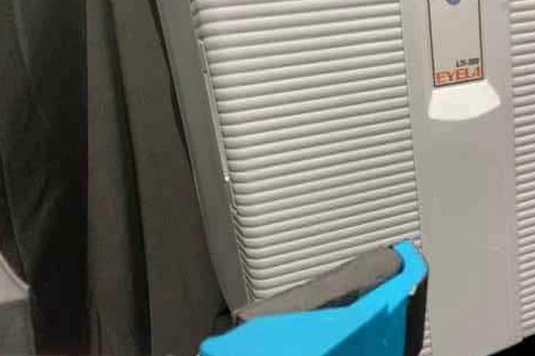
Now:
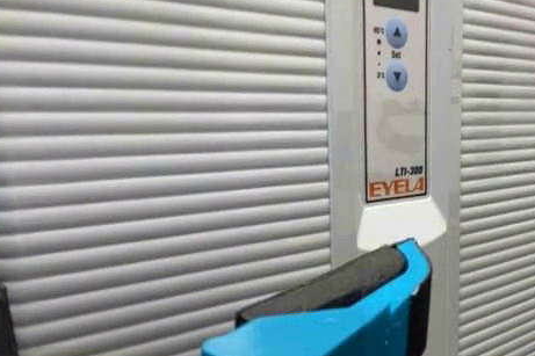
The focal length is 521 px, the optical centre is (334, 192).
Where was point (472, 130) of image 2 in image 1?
[521, 26]
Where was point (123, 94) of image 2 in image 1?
[276, 32]
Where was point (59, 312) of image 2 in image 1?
[256, 156]
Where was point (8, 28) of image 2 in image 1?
[217, 3]
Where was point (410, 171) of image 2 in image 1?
[468, 62]
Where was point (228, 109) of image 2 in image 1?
[335, 33]
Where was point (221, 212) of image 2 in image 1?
[336, 98]
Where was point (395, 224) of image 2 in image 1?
[458, 101]
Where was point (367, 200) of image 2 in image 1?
[435, 85]
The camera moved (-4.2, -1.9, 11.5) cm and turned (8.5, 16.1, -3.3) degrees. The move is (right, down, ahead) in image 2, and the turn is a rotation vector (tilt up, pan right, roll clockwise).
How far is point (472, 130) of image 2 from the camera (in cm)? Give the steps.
In image 1: (521, 26)
Lens distortion: small
Corrected for the turn = (521, 26) rotated by (-8.5, -16.1, 3.3) degrees = (370, 121)
Disparity in x = 370 − 472 = -102 px
Pixels from centre = 370 − 334 = 36 px
Depth = (focal length × move right − pixels from centre × move ahead) ÷ disparity = (521 × (-4.2) − 36 × 11.5) ÷ (-102) = (-2188.2 − 414) ÷ (-102) = -2602.2 ÷ (-102) = 25.5 cm
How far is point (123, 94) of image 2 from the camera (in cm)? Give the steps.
In image 1: (276, 32)
Lens distortion: small
Corrected for the turn = (276, 32) rotated by (-8.5, -16.1, 3.3) degrees = (131, 98)
Disparity in x = 131 − 123 = 8 px, too small to triangulate
Depth ≈ 16.4 cm
